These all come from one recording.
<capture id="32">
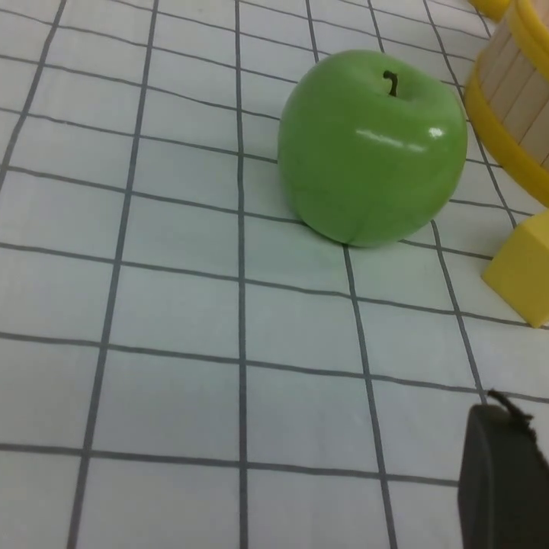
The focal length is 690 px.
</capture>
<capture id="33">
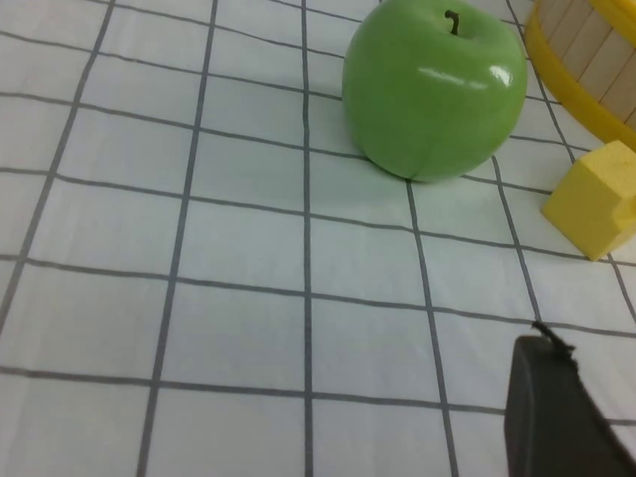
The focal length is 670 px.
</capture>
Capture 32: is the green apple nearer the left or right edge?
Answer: Right.
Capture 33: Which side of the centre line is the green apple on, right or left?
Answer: Right.
